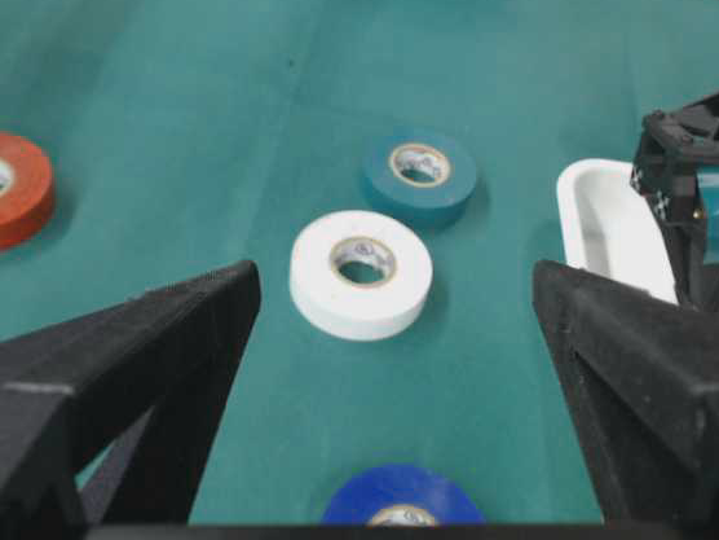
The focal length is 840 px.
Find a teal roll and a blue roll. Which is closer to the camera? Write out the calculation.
Teal roll: pixel (419, 174), depth ≈ 50.8 cm
Blue roll: pixel (402, 499), depth ≈ 36.2 cm
Comparison: 36.2 < 50.8
Closer to the camera: blue roll
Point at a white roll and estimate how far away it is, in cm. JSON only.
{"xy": [361, 273], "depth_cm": 45.4}
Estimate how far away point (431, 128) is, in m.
0.547
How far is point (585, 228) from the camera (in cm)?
50.3
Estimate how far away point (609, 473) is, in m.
0.120
